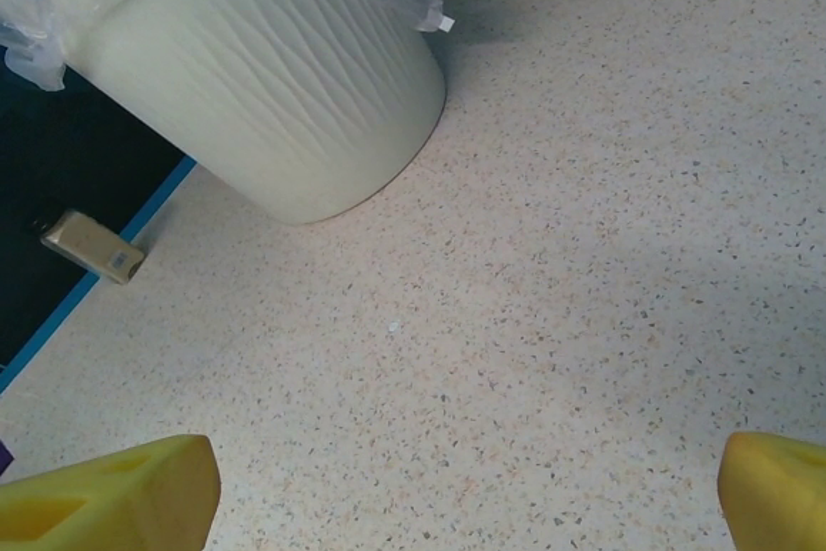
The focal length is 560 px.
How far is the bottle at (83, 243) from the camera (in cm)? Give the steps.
Actual size ≈ 4.6 cm
Edges: (73, 262), (96, 223)
Apparent size = sqrt((96 - 73)^2 + (262 - 223)^2) = 45 px
Depth = focal length * actual size / apparent size = 560 * 4.6 / 45 = 57.2 cm
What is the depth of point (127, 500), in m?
0.070
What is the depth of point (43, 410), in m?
0.537
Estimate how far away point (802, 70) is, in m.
0.338
